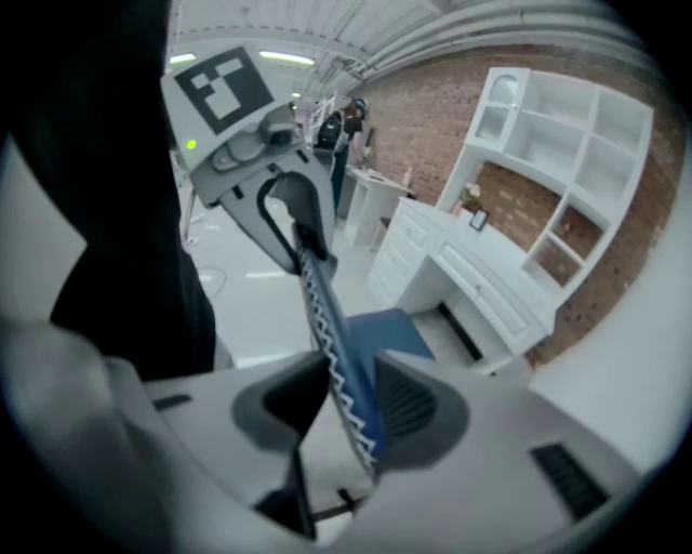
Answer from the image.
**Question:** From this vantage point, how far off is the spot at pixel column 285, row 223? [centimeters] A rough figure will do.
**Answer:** around 173 cm

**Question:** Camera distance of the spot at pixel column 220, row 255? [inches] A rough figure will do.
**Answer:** around 46 in

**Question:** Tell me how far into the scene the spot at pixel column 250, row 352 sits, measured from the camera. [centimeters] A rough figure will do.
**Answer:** around 74 cm

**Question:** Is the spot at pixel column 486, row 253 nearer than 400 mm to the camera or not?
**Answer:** no

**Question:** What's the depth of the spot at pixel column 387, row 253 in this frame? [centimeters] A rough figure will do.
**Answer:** around 114 cm

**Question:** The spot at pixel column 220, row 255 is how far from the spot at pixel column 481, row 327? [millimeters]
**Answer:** around 2234 mm

